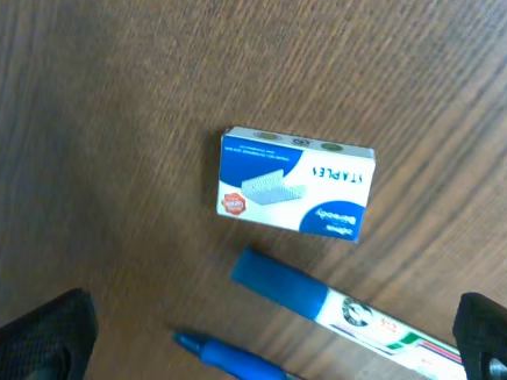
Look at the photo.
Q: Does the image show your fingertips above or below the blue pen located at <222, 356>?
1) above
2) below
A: 1
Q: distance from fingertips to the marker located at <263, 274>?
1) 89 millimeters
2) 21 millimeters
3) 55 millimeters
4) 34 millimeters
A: 3
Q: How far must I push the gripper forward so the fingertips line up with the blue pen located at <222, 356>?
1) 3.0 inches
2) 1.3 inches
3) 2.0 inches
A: 3
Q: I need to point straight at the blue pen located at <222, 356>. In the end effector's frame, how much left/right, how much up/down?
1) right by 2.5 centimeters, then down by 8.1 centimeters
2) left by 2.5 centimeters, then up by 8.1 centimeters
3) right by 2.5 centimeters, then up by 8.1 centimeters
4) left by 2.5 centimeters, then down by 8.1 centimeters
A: 4
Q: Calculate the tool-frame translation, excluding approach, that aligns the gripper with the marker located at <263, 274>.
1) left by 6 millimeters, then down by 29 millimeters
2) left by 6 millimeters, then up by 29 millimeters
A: 1
